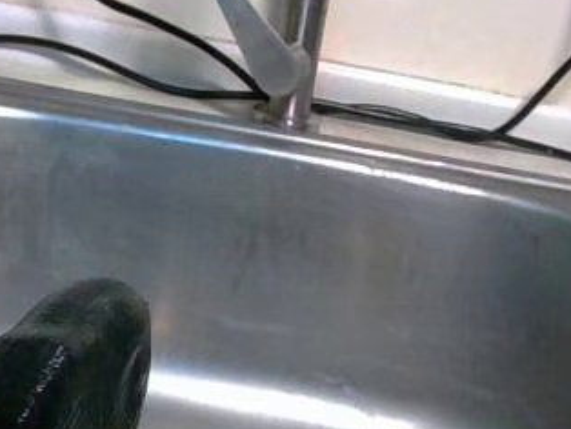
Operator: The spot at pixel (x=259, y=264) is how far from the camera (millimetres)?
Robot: 468 millimetres
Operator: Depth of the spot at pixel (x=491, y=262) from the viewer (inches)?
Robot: 17.7 inches
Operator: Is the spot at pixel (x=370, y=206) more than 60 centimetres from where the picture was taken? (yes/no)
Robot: no
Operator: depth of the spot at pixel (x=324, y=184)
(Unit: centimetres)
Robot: 45.3 centimetres
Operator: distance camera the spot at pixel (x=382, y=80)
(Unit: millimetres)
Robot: 537 millimetres
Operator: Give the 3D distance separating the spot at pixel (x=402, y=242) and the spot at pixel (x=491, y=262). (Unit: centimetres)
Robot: 5.6 centimetres
